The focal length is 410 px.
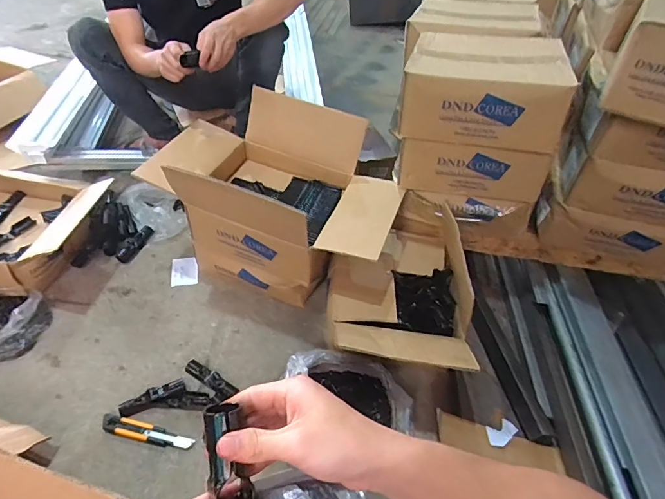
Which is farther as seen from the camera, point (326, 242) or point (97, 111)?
point (97, 111)

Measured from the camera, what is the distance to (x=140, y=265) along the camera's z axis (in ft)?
3.65

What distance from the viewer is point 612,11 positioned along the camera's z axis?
91.1 cm

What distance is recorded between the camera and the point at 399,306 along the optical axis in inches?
35.90

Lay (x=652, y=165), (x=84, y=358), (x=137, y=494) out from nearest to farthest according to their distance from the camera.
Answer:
(x=137, y=494)
(x=652, y=165)
(x=84, y=358)

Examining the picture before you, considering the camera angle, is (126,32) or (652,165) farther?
(126,32)

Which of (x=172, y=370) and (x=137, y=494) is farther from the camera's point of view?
(x=172, y=370)

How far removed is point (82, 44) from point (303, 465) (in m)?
1.27

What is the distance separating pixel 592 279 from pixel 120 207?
1.30 m

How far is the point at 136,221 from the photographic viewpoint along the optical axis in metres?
1.20

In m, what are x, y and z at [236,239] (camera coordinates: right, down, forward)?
(-0.214, -0.022, 0.922)

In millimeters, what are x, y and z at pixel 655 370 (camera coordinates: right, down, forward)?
(715, 268, 918)

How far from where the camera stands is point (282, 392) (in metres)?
0.34

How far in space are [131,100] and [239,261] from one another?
2.210 ft

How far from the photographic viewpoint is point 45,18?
6.942 ft

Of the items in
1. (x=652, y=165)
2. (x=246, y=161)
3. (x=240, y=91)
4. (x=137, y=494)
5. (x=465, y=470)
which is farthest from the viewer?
(x=240, y=91)

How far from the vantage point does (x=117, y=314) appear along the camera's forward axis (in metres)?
1.00

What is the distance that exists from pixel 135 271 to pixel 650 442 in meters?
1.23

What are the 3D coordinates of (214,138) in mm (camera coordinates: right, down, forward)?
(-296, -278, 1038)

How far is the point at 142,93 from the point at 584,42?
4.038 ft

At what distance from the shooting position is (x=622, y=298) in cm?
102.6

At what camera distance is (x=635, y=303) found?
101.9cm

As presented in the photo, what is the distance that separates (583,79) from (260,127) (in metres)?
0.75
